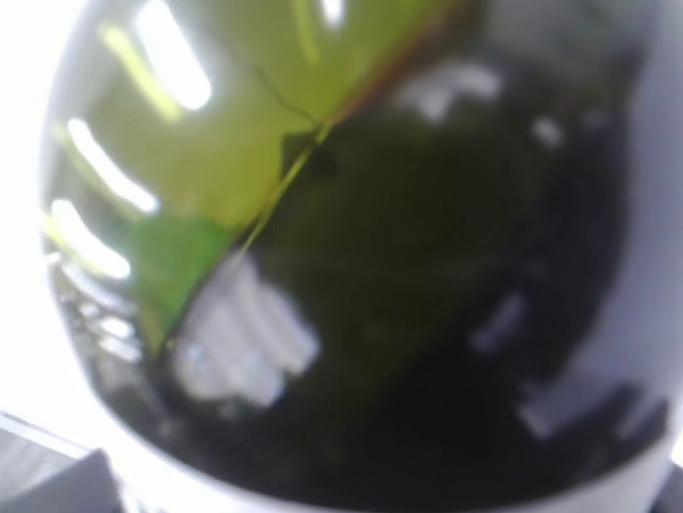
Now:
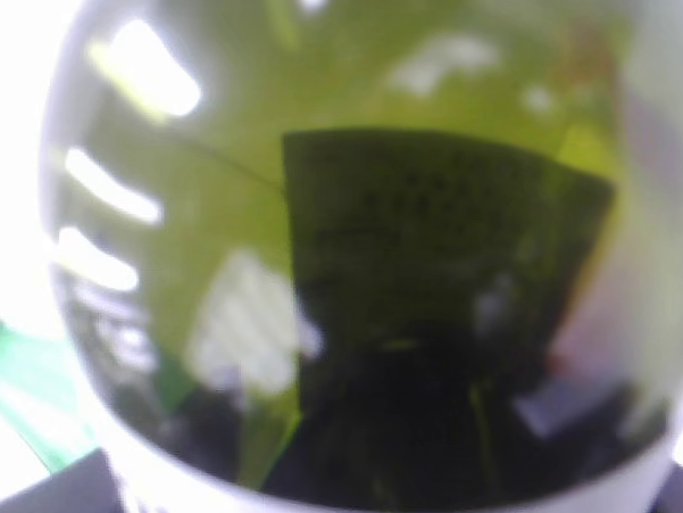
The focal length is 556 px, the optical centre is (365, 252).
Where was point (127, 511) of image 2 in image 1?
on the gripper
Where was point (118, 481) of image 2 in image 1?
on the gripper
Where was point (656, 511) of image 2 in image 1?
on the gripper
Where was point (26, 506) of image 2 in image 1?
on the gripper
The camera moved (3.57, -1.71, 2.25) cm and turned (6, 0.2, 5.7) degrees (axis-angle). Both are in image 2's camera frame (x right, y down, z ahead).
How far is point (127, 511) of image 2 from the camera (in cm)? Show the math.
Same point in image 1: it moves with the camera, so can't triangulate
Estimated depth ~ 6.8 cm
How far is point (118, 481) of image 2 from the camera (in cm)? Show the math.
Same point in image 1: it moves with the camera, so can't triangulate
Estimated depth ~ 7.4 cm
